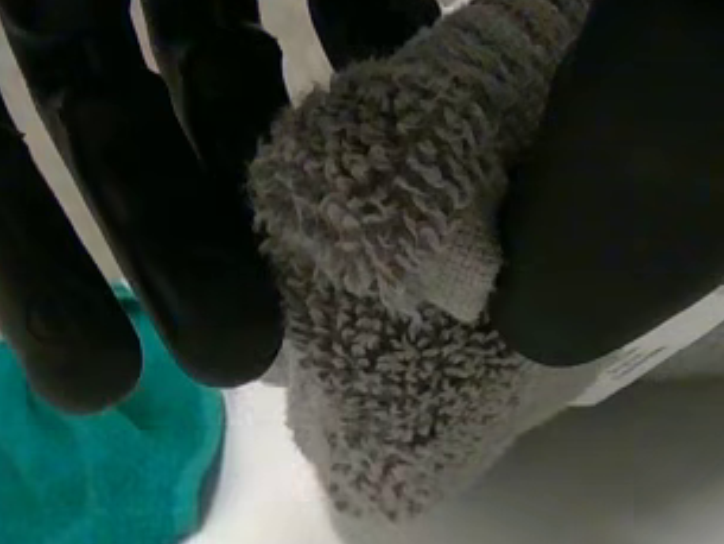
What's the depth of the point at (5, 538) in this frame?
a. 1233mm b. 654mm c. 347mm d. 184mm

c

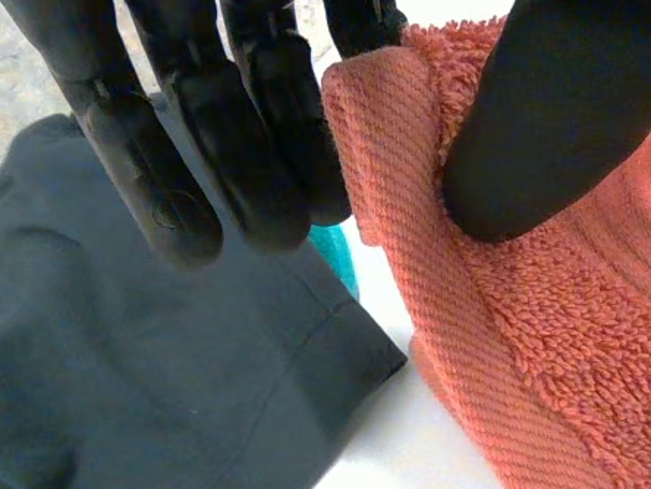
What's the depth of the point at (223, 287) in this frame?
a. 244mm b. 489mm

a

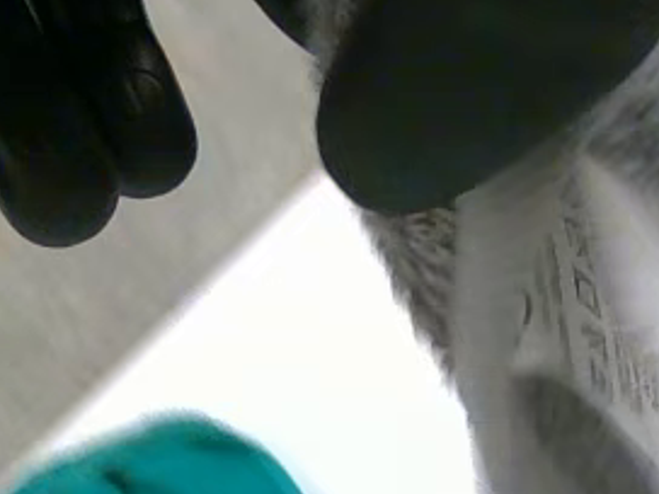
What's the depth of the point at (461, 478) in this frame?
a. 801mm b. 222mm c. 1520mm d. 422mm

d

